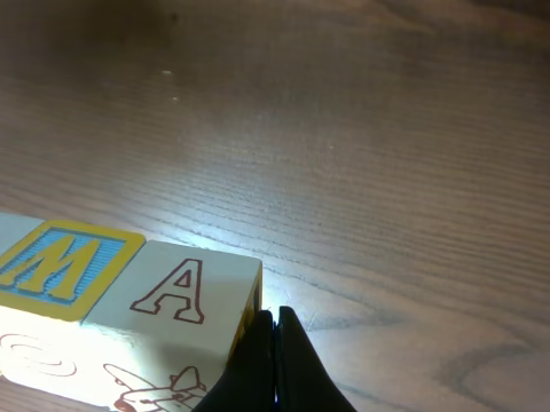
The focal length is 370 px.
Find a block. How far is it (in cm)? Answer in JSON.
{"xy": [28, 301], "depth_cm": 8.8}
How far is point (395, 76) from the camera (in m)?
0.228
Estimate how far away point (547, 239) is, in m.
0.231
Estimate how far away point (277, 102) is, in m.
0.238
